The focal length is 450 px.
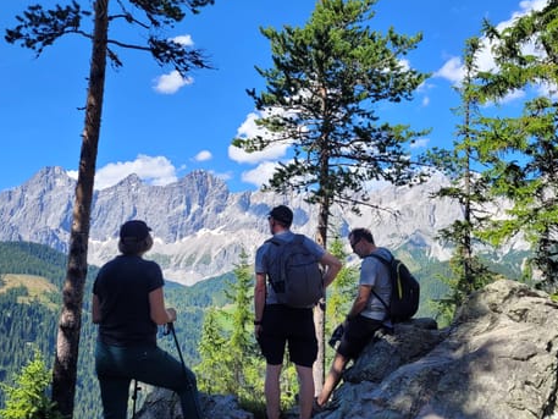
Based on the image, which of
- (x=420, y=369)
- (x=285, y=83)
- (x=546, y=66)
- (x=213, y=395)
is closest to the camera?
(x=213, y=395)

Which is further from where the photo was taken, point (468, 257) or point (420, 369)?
point (468, 257)

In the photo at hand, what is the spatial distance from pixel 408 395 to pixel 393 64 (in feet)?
40.9

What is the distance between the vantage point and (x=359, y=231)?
287 inches

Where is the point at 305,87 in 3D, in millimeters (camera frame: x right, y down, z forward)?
(980, -4483, 16257)

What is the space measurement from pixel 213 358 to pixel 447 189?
77.7 ft

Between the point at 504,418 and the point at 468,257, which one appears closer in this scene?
the point at 504,418

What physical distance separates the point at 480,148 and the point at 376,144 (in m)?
6.50

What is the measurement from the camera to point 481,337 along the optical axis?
7.14 meters

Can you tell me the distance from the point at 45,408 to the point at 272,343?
2722 mm

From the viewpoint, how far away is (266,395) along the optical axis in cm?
594

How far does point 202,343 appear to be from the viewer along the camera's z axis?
34626 mm

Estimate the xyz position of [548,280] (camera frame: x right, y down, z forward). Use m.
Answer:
(6.09, 1.58, 10.37)

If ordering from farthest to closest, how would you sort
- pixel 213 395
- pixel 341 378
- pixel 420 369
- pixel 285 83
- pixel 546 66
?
pixel 285 83
pixel 546 66
pixel 341 378
pixel 420 369
pixel 213 395

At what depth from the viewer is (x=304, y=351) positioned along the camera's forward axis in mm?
5708

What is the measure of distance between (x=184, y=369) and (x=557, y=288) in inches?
351

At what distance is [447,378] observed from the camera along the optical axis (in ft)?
21.3

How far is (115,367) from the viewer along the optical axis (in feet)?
13.6

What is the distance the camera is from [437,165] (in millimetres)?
16533

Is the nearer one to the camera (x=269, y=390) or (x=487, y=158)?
(x=269, y=390)

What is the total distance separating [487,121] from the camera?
32.7ft

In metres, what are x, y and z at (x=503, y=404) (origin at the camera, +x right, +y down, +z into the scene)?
(2.89, 2.51, 5.99)

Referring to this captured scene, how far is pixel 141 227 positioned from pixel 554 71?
9.82 meters
